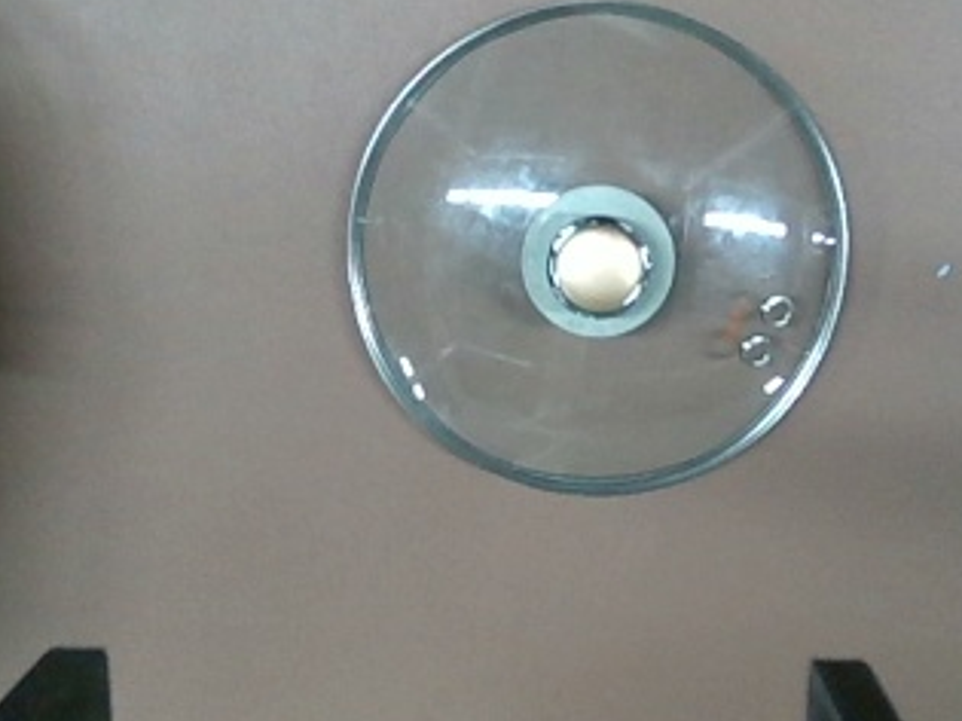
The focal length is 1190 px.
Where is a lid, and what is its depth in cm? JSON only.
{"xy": [603, 224], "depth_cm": 52.3}
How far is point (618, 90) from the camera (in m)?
0.57
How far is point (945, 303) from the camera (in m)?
0.58
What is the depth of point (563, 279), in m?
0.52
